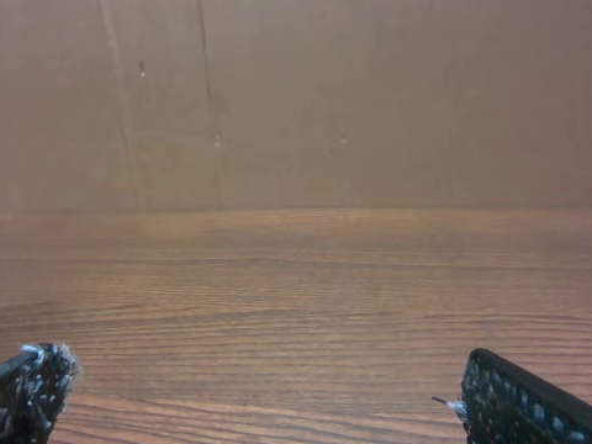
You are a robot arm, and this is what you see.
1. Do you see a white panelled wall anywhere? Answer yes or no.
no
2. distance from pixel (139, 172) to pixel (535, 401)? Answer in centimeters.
approx. 64.7 cm
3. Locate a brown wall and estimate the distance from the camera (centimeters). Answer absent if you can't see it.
(274, 100), 57.7 cm
